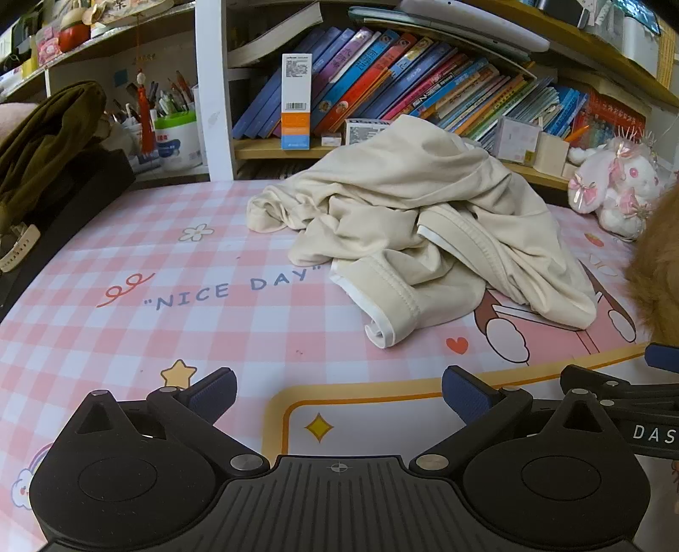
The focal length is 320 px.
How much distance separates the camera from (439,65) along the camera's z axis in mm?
390

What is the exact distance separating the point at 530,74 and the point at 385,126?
269mm

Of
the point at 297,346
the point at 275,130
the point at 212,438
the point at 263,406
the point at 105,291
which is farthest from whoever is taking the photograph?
the point at 275,130

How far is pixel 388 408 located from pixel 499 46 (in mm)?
503

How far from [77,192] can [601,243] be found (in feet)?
2.57

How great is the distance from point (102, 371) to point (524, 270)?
33.1 centimetres

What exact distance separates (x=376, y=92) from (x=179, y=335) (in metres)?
0.45

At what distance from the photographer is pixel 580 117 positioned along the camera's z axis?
40.5cm

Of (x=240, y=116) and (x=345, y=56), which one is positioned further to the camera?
(x=240, y=116)

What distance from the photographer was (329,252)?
0.25 metres

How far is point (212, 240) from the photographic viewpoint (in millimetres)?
304

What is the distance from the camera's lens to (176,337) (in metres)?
0.20

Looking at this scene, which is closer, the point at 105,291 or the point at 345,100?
the point at 105,291

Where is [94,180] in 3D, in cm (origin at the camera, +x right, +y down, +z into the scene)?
(-37.8, -16.9, 35.7)

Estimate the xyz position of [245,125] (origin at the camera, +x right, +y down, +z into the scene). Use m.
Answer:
(-0.159, -0.274, 0.462)

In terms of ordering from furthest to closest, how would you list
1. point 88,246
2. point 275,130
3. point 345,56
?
point 275,130 > point 345,56 > point 88,246

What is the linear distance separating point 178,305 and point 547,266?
29.5cm

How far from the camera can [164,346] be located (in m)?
0.19

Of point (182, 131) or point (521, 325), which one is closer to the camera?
point (521, 325)

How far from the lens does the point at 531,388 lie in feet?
0.58

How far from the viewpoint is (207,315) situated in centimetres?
22.0

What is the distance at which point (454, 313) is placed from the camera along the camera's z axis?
8.82 inches

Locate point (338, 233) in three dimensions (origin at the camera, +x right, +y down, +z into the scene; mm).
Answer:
(-1, -46, 253)
